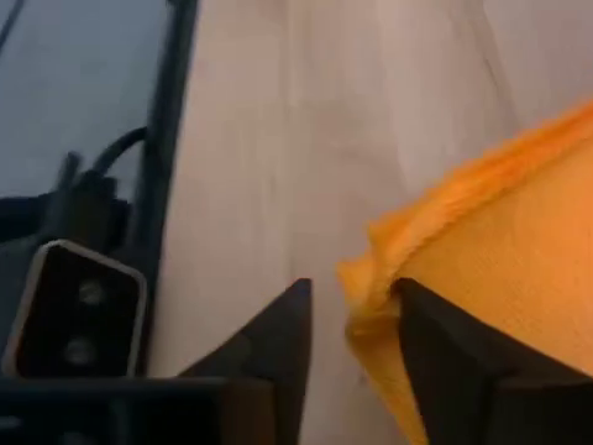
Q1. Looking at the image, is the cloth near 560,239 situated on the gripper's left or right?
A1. right

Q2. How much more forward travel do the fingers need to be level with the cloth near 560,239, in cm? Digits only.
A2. 1.9

